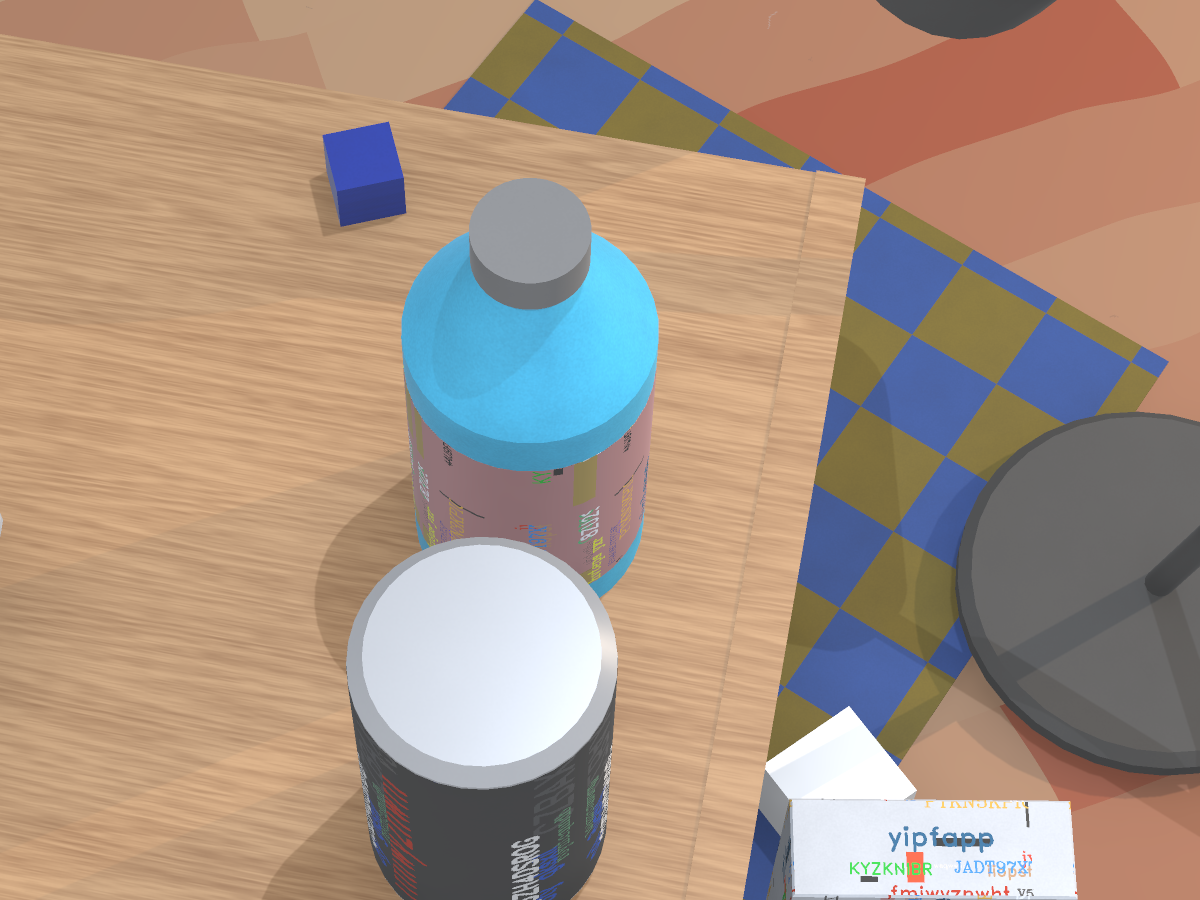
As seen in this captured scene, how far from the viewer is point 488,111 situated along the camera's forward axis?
132.2cm

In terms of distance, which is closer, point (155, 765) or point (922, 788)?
point (155, 765)

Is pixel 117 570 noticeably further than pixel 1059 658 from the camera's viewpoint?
No

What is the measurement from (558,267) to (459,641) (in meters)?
0.094

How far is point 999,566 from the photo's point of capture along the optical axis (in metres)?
1.206

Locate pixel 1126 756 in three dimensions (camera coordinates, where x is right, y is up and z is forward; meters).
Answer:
(0.211, -0.123, 1.173)

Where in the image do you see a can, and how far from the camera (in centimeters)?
[484,722], 70.1 centimeters

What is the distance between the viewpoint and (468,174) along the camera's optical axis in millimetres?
913

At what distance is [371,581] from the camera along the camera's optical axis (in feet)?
2.789

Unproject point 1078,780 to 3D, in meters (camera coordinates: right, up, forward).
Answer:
(0.193, -0.134, 1.185)

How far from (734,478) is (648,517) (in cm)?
2.9

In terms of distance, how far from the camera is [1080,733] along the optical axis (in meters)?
1.175

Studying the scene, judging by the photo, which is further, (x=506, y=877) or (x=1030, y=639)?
(x=1030, y=639)

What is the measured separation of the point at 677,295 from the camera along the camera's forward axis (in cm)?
89.5

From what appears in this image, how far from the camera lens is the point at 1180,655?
1.190 metres

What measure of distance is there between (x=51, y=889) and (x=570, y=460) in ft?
0.630

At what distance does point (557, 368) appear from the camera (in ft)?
2.411

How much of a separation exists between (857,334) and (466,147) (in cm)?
39.1
